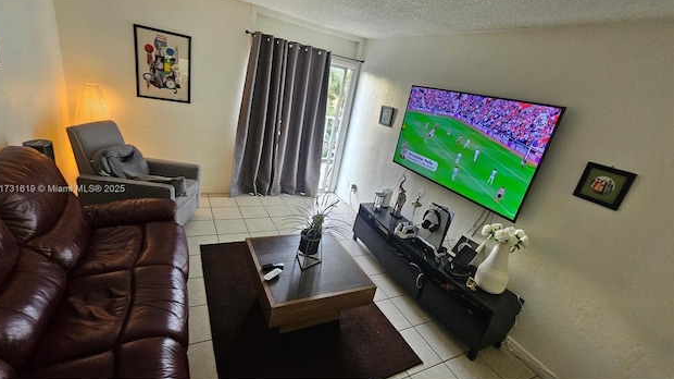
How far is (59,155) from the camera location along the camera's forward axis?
2.58m

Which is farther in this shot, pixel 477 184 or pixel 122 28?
pixel 122 28

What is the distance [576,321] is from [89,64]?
4.42m

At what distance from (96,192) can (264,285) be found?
164 centimetres

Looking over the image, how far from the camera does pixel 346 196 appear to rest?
13.9 feet

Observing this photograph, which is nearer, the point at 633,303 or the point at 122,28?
the point at 633,303

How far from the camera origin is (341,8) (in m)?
2.50

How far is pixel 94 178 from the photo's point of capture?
2.18 metres

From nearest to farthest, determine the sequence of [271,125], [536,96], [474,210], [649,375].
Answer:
[649,375] < [536,96] < [474,210] < [271,125]

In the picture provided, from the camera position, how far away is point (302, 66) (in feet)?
11.5

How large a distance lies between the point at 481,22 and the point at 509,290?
1982mm

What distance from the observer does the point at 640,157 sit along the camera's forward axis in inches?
60.5

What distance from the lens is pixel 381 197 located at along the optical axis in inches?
117

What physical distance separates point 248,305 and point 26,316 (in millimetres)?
1127

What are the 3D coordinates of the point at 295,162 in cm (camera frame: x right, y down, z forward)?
(-58, -37, 391)

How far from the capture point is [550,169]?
189 centimetres

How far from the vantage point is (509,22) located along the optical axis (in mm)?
1992

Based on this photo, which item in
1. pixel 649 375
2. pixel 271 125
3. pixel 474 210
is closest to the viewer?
pixel 649 375

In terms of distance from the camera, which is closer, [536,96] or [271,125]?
[536,96]

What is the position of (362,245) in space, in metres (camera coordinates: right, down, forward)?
(0.28, 0.62, 3.12)

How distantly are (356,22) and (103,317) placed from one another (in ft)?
10.0

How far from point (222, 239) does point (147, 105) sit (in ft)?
5.49

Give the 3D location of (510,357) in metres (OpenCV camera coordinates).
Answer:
(1.22, 1.18, 2.01)
